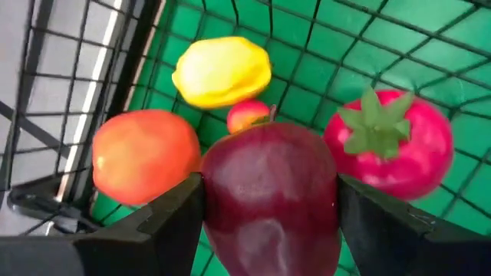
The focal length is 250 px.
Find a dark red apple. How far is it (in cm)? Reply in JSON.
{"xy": [270, 195], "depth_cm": 8.8}
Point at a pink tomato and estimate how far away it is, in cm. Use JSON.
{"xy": [391, 142], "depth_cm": 12.6}
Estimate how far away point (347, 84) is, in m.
0.18
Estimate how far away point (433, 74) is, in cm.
17.0
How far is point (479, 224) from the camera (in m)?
0.18
